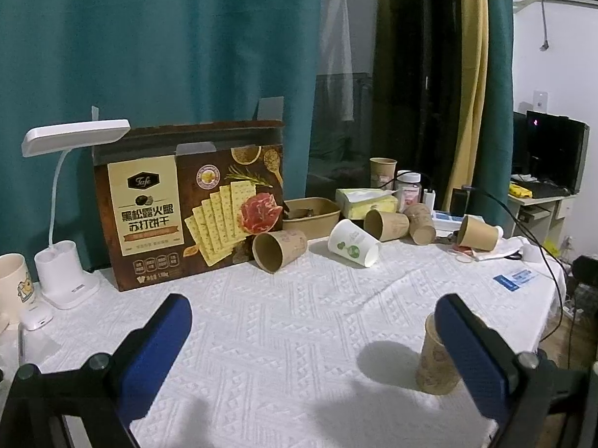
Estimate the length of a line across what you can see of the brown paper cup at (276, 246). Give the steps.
Physical span ~ 10.1 cm
Opposite edges: (255, 260), (301, 231)
Span in the image = sqrt((301 - 255)**2 + (260 - 231)**2) = 54 px
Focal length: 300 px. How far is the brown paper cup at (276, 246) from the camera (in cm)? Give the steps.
Distance = focal length * physical span / span in the image = 300 * 10.1 / 54 = 56.1 cm
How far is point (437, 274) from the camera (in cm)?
52.2
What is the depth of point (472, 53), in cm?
92.8
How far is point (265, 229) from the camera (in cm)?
56.4
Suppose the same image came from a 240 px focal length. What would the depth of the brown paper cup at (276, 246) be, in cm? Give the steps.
Distance = focal length * physical span / span in the image = 240 * 10.1 / 54 = 44.9 cm
